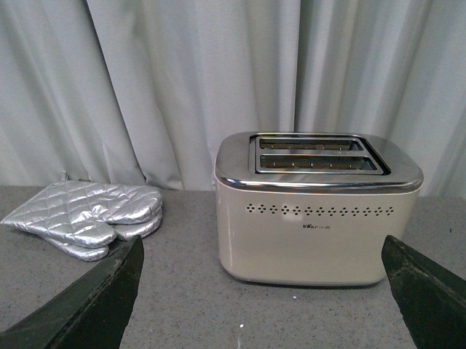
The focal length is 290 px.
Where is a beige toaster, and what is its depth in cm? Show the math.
Position in the image: (311, 203)
Edge pixels: (217, 207), (410, 211)
Size in pixels = √((410 − 217)² + (211 − 207)²) = 193 px
Actual size ≈ 23.1 cm
Depth = focal length × actual size ÷ size in pixels = 290 × 23.1 ÷ 193 = 34.7 cm
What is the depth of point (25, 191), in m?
0.64
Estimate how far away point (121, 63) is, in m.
0.48
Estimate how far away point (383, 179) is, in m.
0.32
